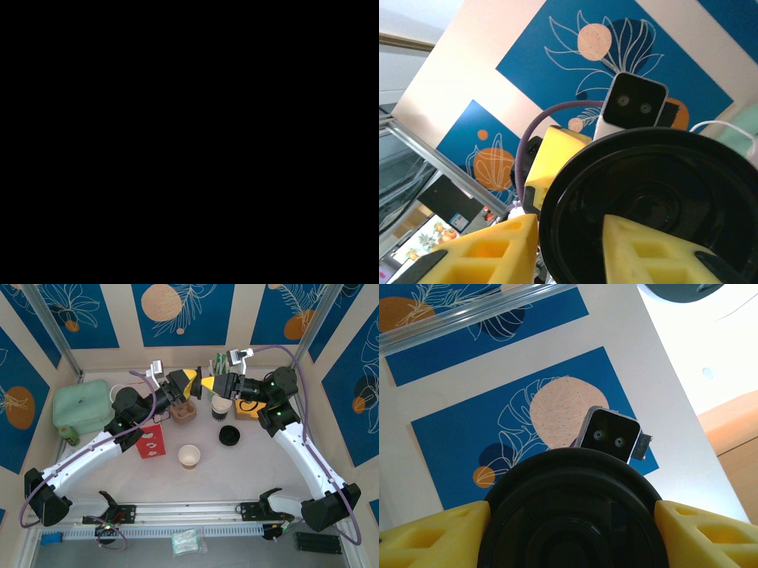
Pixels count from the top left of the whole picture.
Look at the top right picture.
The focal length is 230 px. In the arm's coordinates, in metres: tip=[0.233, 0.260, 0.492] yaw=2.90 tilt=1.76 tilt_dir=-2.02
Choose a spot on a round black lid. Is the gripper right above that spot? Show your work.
Round black lid: at (651, 177)
Spot straight below the gripper: (570, 225)
Error right in the picture ≈ 0.036 m
Error up in the picture ≈ 0.009 m
Picture right, in the arm's axes = (cos(yaw), sin(yaw)) = (cos(2.90), sin(2.90)) = (-0.971, 0.239)
Picture up, in the arm's axes = (-sin(yaw), cos(yaw)) = (-0.239, -0.971)
Move = error right × picture right + error up × picture up = 0.036 × (-0.971, 0.239) + 0.009 × (-0.239, -0.971) = (-0.037, 0.000) m
Goal = tip + move = (0.233, 0.260) + (-0.037, 0.000) = (0.196, 0.260) m
Distance to move = √((-0.037)² + 0.000²) = 0.037 m
Lined up (within 0.02 m)? 0.037 ≥ 0.02, so no
